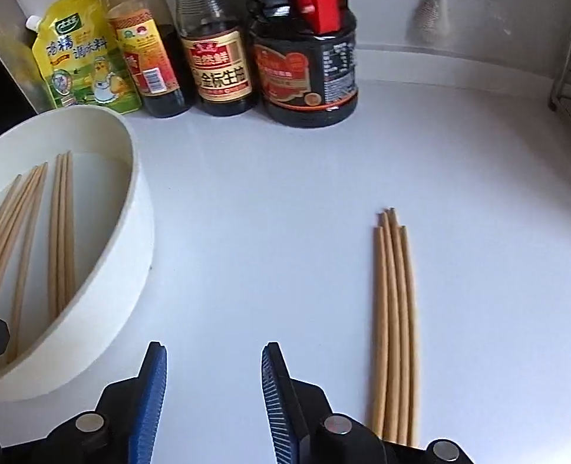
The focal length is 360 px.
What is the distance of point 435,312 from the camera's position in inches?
9.18

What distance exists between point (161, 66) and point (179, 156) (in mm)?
100

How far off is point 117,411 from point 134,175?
0.574 ft

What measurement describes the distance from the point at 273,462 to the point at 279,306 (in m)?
0.10

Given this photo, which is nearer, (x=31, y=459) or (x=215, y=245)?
(x=31, y=459)

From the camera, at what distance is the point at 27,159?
0.32m

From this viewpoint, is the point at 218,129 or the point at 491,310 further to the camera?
the point at 218,129

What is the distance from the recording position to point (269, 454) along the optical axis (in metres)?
0.19

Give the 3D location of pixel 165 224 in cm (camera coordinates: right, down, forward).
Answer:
(-10.0, -0.7, 29.4)

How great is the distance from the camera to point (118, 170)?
305 mm

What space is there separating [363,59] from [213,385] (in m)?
0.37

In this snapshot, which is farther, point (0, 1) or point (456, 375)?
point (0, 1)

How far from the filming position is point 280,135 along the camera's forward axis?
34.8cm

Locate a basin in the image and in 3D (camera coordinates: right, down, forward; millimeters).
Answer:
(141, 224), at (-94, -6, 223)

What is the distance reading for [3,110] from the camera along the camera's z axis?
34.0 cm

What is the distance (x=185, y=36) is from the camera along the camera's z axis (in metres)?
0.30

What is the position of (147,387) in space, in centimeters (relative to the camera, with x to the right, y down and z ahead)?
(-3.5, 4.0, 8.2)

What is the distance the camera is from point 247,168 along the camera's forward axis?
32.5 cm
